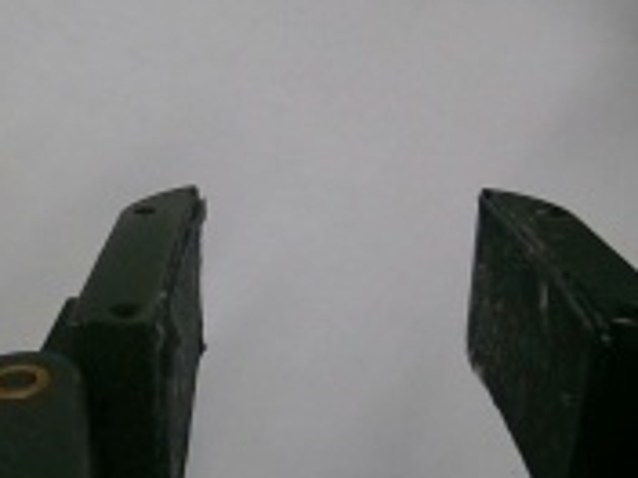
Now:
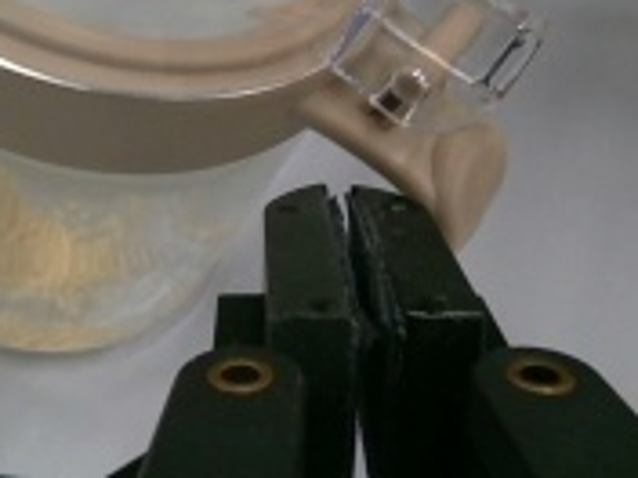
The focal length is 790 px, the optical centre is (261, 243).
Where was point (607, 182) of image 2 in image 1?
out of view
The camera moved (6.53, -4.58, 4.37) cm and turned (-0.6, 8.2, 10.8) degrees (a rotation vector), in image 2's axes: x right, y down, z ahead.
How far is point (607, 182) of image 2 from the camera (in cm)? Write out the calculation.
Match in image 1: out of view, so can't triangulate
Estimated depth ≈ 24.0 cm
